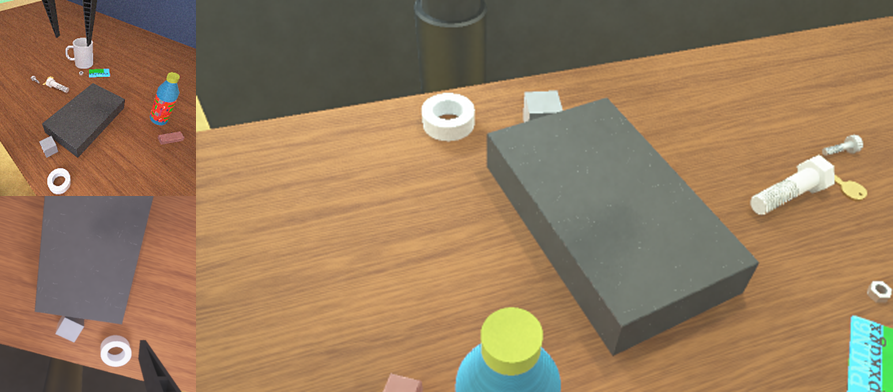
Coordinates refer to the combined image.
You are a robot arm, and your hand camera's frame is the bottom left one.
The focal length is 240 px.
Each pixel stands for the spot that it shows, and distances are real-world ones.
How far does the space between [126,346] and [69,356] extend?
0.354ft

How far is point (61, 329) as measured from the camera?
1.276 ft

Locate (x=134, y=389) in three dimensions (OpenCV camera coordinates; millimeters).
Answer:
(129, 334, 875)

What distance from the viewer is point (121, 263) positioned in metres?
0.338

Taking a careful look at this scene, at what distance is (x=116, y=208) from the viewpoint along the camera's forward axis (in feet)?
1.013

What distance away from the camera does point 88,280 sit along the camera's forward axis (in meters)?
0.346

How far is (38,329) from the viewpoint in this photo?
0.427 m

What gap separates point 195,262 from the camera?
388 mm

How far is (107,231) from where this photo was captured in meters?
0.320

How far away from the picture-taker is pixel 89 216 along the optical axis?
0.311 meters

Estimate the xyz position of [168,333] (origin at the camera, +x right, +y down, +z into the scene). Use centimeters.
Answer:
(12.3, 6.9, 43.9)
